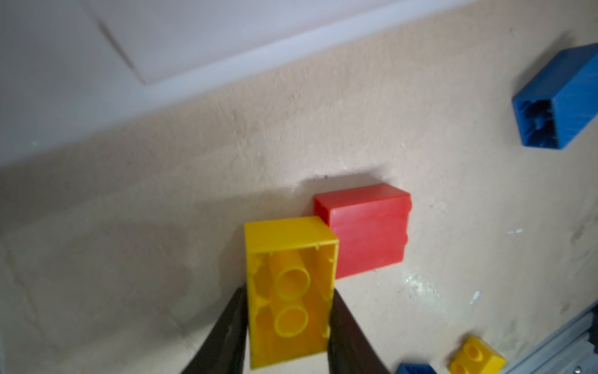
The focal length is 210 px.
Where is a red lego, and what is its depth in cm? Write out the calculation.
Location: (364, 214)
Opposite edges: (358, 188), (377, 267)
Size in pixels = sqrt((377 - 358)**2 + (267 - 188)**2) = 81 px
Real size ~ 3.5 cm
Distance = focal length * real size / size in pixels = 210 * 3.5 / 81 = 9.1 cm
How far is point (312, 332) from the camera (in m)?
0.084
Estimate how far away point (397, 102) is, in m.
0.094
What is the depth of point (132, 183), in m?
0.075
